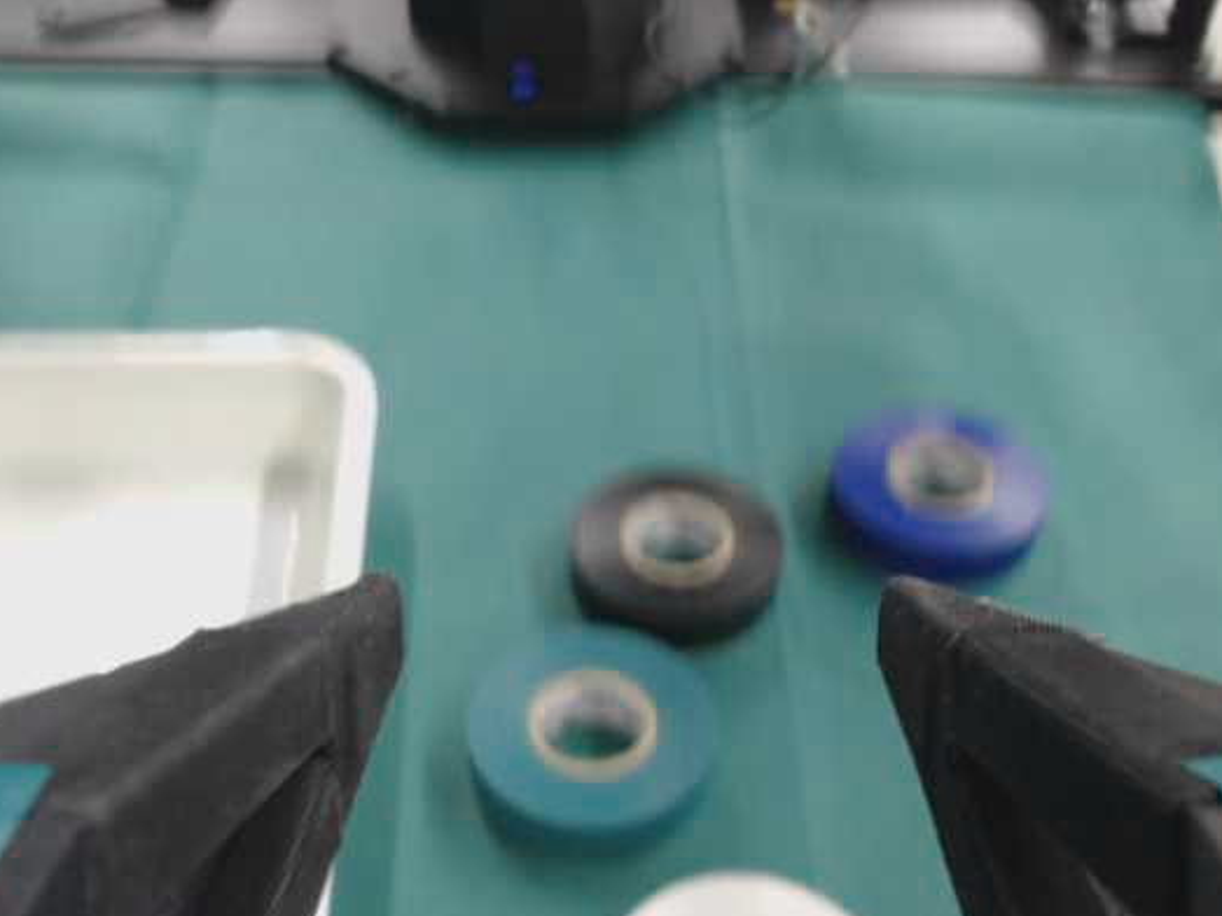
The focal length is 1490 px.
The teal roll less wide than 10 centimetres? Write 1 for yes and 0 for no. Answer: 1
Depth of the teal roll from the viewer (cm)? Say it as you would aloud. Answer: Forty-five centimetres.
